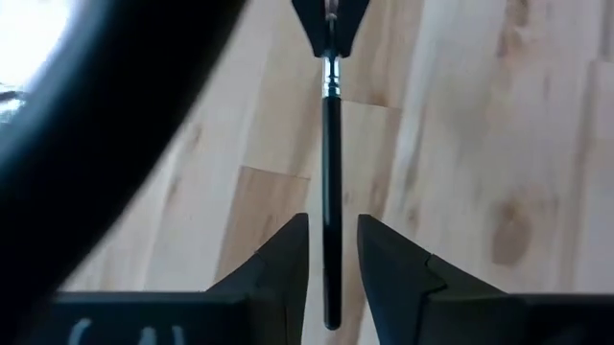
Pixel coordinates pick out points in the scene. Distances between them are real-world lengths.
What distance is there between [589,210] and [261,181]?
0.531 feet

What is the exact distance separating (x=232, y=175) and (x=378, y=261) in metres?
0.12

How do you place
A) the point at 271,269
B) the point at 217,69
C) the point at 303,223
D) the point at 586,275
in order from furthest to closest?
the point at 217,69 → the point at 586,275 → the point at 303,223 → the point at 271,269

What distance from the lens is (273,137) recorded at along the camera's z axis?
17.5 cm

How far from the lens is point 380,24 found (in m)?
0.17

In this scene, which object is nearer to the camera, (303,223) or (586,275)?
(303,223)

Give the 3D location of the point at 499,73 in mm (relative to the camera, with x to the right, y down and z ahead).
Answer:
(97, -52, 157)

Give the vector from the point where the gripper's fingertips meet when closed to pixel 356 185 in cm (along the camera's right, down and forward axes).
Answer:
(1.5, -1.4, 5.5)

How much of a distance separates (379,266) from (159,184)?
15.0cm

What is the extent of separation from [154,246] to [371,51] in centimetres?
16.7

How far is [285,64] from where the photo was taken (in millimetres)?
178

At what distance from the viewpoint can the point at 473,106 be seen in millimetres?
158

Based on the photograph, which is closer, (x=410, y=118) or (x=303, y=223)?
(x=303, y=223)

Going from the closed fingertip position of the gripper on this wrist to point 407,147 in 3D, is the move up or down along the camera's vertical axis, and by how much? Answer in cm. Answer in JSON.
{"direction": "up", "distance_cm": 3.4}

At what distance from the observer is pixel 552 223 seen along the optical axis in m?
0.15

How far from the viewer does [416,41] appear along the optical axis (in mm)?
166

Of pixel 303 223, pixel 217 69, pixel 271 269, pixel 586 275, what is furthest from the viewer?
pixel 217 69

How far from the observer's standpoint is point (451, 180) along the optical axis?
0.16 meters

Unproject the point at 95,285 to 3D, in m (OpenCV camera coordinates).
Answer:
(-0.129, 0.066, 0.185)

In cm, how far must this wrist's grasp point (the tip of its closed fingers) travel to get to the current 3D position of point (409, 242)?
3.2

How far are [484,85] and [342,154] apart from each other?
8.0cm

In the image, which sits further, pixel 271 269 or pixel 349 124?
pixel 349 124

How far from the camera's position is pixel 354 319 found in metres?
0.16

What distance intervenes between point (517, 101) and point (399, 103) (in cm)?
5.8

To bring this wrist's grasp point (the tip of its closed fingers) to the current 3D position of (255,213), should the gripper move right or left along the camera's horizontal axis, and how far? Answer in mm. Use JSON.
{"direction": "left", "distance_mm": 40}

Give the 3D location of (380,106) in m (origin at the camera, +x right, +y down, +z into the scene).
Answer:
(0.038, -0.037, 0.166)

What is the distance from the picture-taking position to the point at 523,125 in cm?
15.3
